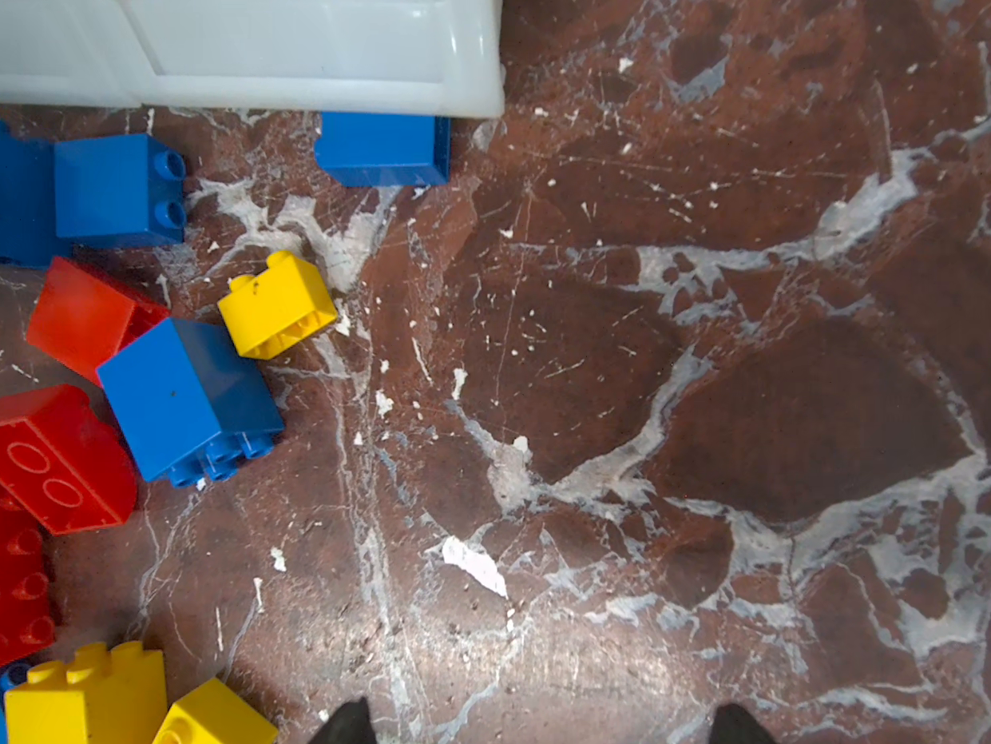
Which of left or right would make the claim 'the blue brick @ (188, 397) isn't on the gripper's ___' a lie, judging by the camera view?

left

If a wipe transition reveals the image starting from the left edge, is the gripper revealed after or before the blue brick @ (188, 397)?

after

